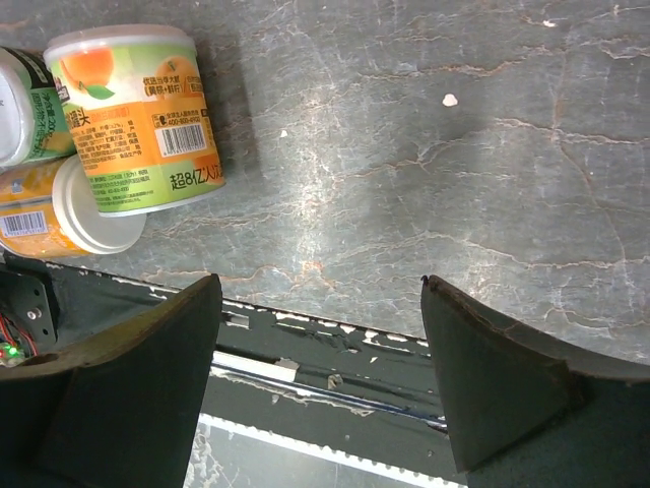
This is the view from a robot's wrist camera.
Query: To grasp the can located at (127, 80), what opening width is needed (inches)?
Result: 2.7
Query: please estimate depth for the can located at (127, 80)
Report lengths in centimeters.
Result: 18.6
